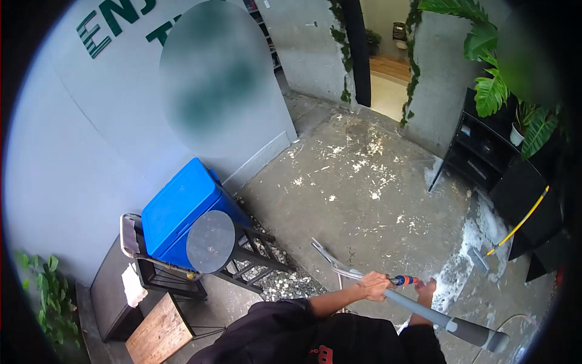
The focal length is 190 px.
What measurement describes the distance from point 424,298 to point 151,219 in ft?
5.005

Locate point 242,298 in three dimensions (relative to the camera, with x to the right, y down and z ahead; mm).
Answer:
(-395, 897, 1321)

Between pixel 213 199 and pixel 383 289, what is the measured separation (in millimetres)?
958

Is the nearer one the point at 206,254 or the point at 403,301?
the point at 403,301

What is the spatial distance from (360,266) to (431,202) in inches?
32.98

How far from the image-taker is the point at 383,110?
1923 mm

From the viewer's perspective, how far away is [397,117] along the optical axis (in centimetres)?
186.9

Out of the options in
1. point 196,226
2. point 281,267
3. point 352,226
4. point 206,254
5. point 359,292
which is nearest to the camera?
point 359,292

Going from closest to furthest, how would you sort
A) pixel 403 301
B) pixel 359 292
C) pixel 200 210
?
pixel 403 301 → pixel 359 292 → pixel 200 210

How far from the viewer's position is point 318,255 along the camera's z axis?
1320 millimetres

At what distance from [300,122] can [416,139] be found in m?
1.378

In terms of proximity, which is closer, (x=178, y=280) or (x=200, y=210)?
(x=200, y=210)

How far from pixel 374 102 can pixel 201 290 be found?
2768 millimetres

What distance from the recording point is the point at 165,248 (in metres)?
0.956

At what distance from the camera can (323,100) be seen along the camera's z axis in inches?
93.13

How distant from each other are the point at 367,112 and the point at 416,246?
1.631 meters

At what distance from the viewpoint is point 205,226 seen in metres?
0.851

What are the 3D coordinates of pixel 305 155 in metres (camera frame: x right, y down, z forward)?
(0.154, -0.363, 1.899)

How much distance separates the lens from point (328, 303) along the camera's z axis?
1.129ft

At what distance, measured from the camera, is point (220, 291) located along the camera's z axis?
134.7 centimetres

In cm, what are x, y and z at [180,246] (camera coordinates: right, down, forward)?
(-72.3, 37.0, 102.9)

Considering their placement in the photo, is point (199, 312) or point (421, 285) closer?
point (421, 285)

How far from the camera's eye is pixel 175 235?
95.7cm
